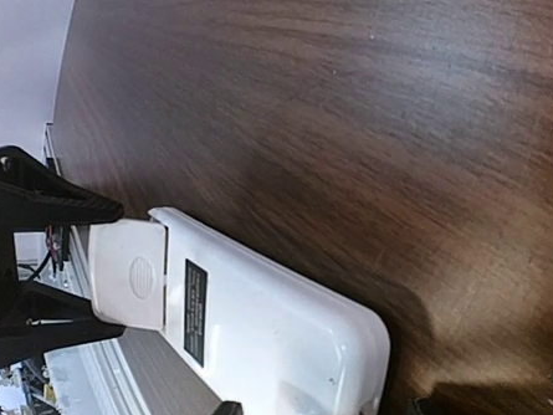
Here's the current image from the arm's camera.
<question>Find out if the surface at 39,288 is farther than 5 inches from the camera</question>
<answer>Yes.</answer>
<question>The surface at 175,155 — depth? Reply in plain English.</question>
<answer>Seen from the camera, the surface at 175,155 lies at a depth of 0.199 meters.</answer>
